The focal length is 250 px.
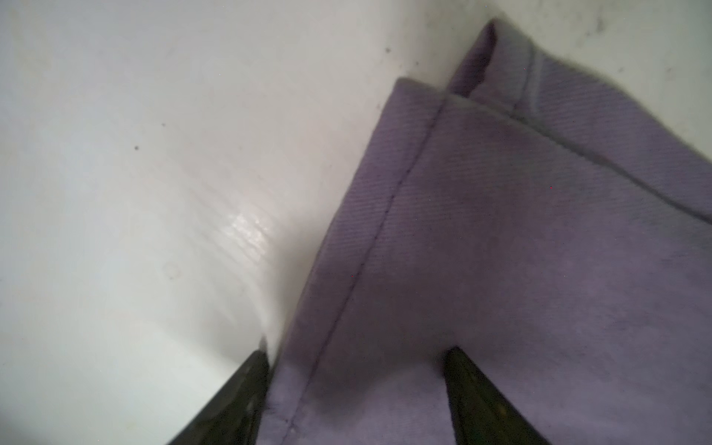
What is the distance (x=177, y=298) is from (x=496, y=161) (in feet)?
0.361

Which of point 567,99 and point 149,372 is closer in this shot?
point 567,99

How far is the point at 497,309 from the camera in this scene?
0.280ft

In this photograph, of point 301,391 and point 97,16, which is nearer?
point 97,16

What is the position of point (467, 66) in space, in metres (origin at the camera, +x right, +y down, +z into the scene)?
(0.030, -0.038, 0.066)

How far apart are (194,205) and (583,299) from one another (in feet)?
0.436

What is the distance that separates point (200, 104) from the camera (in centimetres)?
7.0

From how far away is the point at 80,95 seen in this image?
0.068 meters

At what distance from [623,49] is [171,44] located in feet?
0.397

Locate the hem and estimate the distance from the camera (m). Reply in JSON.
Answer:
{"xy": [384, 200], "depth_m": 0.075}

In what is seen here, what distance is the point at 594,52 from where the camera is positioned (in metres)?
0.067

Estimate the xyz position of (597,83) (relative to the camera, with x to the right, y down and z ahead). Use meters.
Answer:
(0.067, -0.034, 0.068)

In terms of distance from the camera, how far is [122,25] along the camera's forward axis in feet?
0.212

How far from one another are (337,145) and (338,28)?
0.028m

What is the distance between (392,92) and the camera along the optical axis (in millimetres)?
68

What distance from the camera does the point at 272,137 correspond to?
0.072 m

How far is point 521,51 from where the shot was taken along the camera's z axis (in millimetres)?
65
